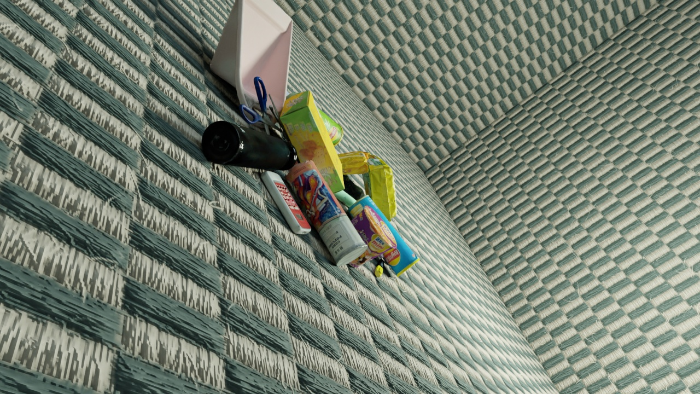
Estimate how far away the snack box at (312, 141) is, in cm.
114.9
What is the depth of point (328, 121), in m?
1.275
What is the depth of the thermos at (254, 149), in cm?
89.3
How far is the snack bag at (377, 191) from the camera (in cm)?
144.3
